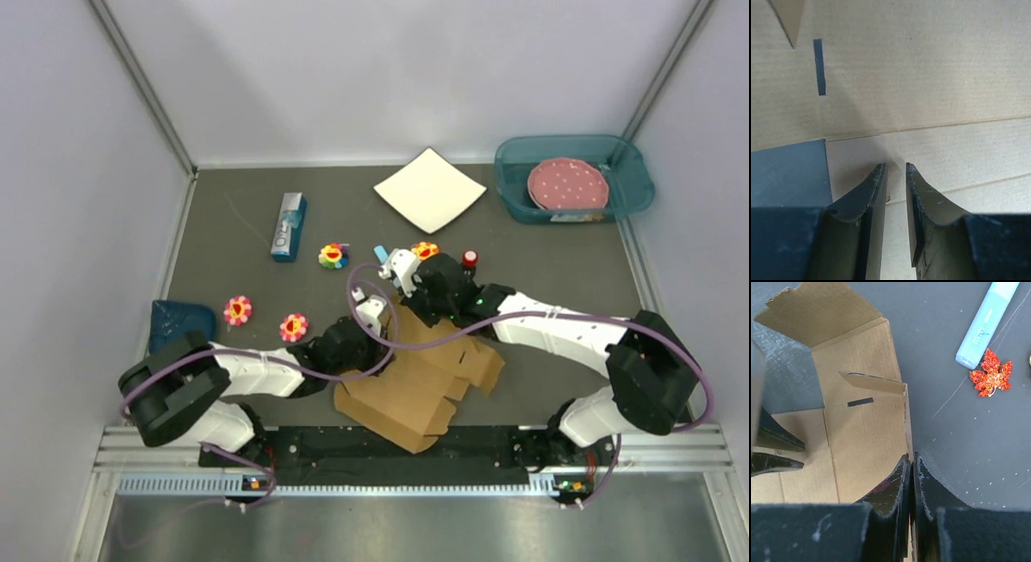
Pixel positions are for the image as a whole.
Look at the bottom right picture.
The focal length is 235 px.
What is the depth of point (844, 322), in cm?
17.6
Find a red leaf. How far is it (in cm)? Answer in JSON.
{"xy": [991, 372], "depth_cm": 23.2}
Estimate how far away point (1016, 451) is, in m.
0.25
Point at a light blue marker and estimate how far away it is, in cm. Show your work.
Position in the image: (986, 324)
Edge pixels: (975, 316), (996, 327)
Size in pixels = sqrt((996 - 975)^2 + (327 - 316)^2) = 24 px
Real size: about 2.3 cm
Depth = focal length * real size / size in pixels = 235 * 2.3 / 24 = 22.5 cm
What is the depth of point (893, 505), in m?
0.07
